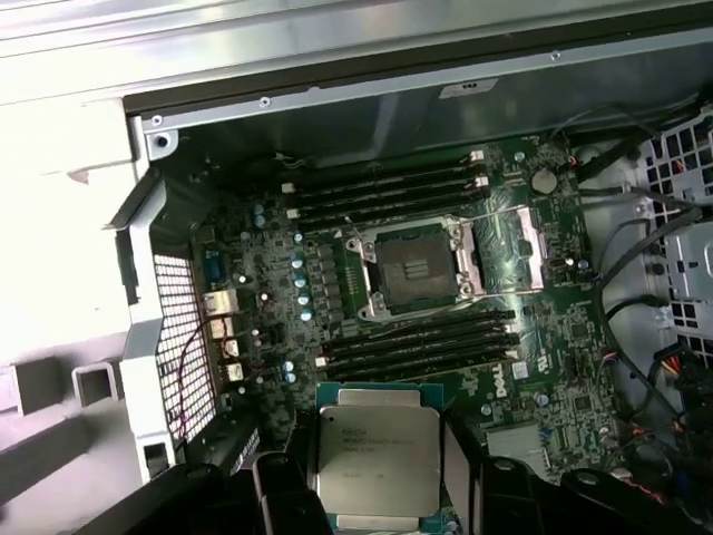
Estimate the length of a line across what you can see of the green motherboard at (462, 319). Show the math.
Physical size ≈ 28.3 cm
Edge pixels: (240, 349), (592, 302)
Apparent size = √((592 − 240)² + (349 − 302)²) = 355 px
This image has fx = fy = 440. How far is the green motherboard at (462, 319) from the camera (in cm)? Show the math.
Depth = focal length × physical size ÷ apparent size = 440 × 28.3 ÷ 355 = 35.1 cm
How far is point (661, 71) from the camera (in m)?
0.255
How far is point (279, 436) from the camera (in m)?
0.347
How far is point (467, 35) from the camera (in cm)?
38.4
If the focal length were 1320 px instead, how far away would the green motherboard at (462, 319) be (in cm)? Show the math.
Depth = focal length × physical size ÷ apparent size = 1320 × 28.3 ÷ 355 = 105.2 cm
